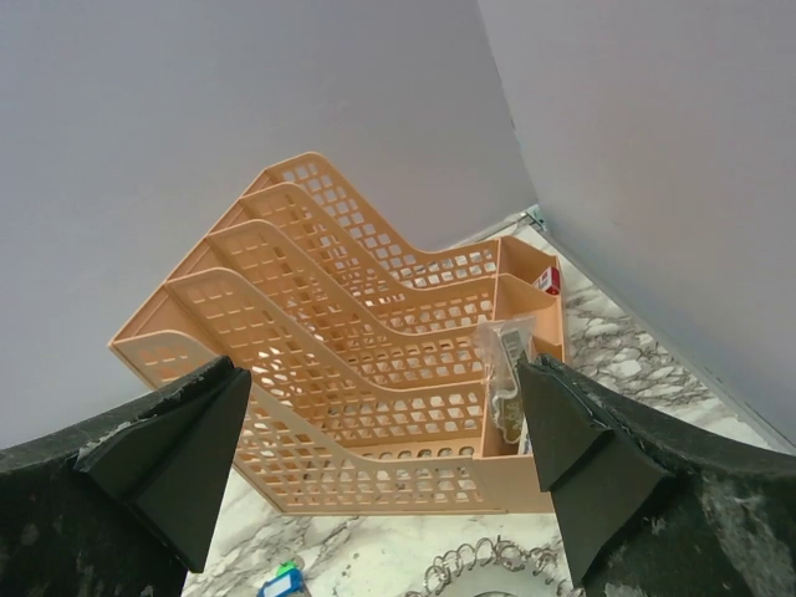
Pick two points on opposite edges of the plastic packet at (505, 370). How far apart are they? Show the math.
Real size ≈ 10.7 cm
Endpoints: (505, 321), (505, 442)
Size in the image = 442 − 321 = 121 px
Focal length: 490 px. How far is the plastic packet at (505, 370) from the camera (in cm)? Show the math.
Distance from the camera = focal length × real size / size in the image = 490 × 10.7 / 121 = 43.3 cm
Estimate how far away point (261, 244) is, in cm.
50.1
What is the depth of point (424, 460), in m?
0.413
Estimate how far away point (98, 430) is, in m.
0.088
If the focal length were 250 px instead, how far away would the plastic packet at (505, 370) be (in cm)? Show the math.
Distance from the camera = focal length × real size / size in the image = 250 × 10.7 / 121 = 22.1 cm
